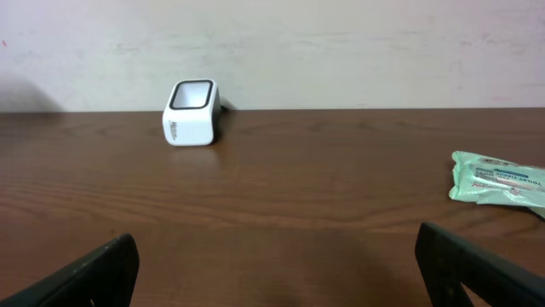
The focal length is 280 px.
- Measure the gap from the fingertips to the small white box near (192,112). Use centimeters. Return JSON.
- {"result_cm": 40.4}
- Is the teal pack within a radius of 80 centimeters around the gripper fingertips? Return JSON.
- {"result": true}
